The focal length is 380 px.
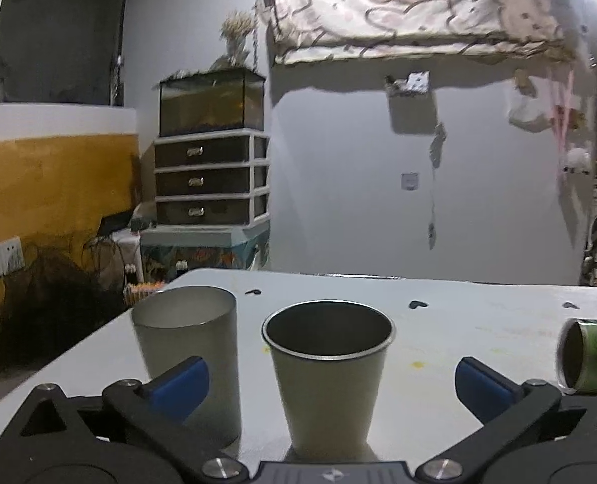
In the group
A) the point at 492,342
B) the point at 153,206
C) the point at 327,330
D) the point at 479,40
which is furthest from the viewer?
the point at 153,206

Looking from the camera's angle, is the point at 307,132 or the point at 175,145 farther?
the point at 307,132

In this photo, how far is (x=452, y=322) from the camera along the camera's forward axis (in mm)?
448

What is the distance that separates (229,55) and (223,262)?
26.41 inches

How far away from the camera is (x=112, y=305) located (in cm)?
90.0

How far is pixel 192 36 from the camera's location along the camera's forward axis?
121.2 centimetres

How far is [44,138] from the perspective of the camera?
2.994ft

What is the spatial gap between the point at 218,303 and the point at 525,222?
113.5 cm

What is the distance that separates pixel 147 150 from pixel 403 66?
0.976 metres

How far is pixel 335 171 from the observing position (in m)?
1.206

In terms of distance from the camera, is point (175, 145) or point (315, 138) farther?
point (315, 138)

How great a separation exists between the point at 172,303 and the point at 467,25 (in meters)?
1.170

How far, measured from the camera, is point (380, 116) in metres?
1.126

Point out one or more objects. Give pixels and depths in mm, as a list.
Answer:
- white table [458,333]: 420 mm

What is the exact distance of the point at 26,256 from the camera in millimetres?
852

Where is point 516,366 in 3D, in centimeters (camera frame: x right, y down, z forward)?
(23.0, 13.0, 33.3)

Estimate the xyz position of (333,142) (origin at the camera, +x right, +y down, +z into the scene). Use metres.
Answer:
(0.110, -0.323, 1.185)

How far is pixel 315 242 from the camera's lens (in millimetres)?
1268
